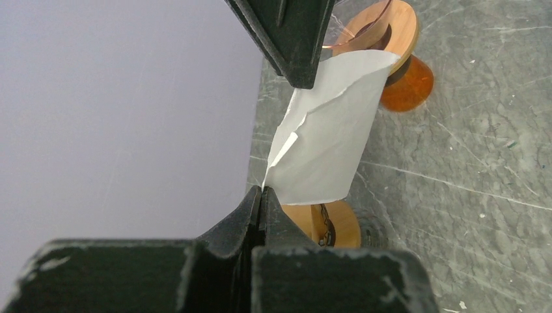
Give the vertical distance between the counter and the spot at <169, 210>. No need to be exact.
It's 178 millimeters up.
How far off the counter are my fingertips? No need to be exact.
The drop is 333 millimeters.
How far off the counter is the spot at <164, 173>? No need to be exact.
Its height is 203 millimeters.
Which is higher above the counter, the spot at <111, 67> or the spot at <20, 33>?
It's the spot at <20, 33>.
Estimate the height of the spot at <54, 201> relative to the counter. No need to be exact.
It's 365 millimeters up.
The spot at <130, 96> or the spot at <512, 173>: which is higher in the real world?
The spot at <130, 96> is higher.
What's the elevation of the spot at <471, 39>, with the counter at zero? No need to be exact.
Its height is 0 millimeters.
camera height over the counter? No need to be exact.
The camera is at 432 millimeters.
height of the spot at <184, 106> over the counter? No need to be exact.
Its height is 194 millimeters.
